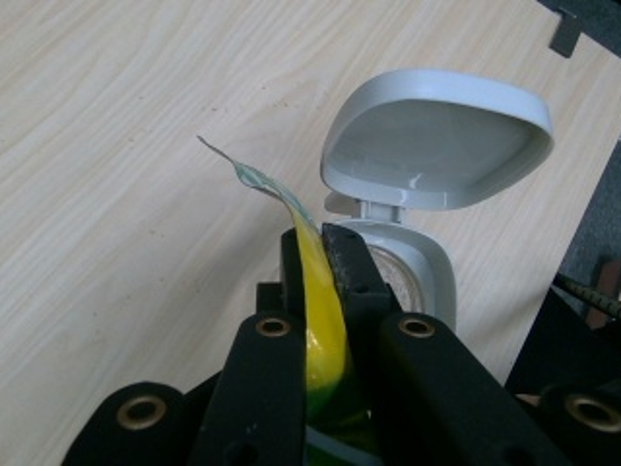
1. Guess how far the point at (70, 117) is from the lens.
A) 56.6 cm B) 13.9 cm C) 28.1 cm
C
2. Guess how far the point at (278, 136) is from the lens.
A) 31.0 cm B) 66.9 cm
A
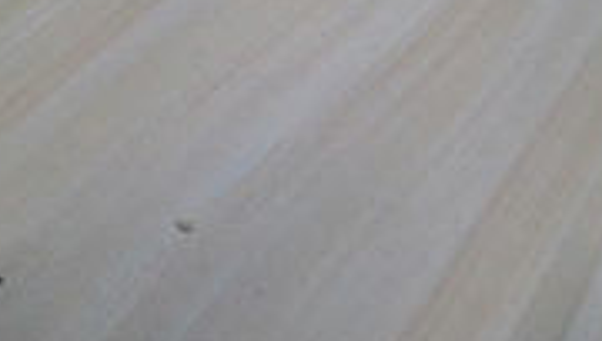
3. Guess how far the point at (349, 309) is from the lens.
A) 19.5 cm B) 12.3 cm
B
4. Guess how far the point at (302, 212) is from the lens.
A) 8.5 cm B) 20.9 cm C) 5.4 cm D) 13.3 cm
D
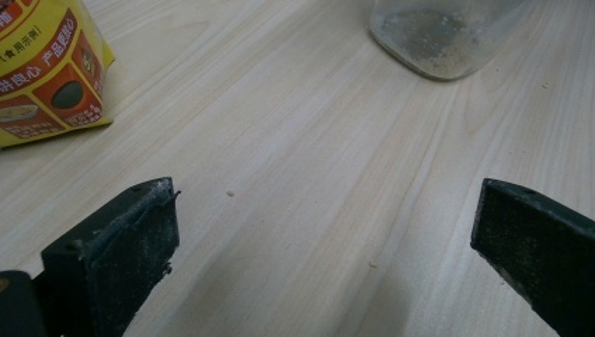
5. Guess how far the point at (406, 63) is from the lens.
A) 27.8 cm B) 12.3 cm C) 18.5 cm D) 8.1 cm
C
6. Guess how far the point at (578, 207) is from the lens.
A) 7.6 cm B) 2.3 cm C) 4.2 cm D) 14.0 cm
D
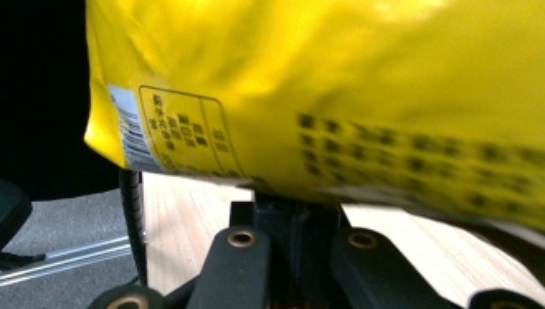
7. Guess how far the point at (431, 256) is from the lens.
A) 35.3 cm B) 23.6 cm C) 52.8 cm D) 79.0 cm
B
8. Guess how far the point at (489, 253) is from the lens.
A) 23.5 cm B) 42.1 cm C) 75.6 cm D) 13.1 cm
A
